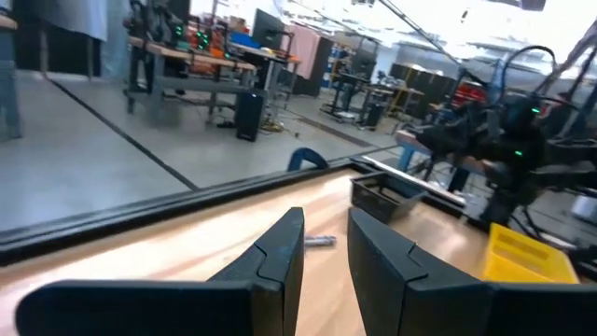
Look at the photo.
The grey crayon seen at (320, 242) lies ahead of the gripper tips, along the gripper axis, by 29.7 centimeters.
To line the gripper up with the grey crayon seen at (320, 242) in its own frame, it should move 1.9 centimeters to the right and 20.3 centimeters down.
